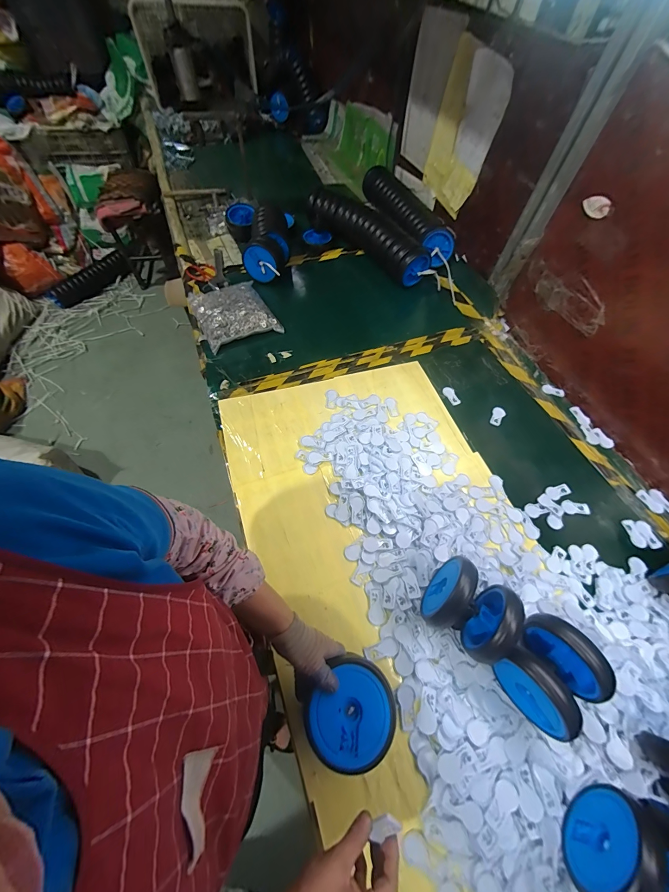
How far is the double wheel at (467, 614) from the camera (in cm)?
56.1
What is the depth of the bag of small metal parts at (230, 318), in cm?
101.0
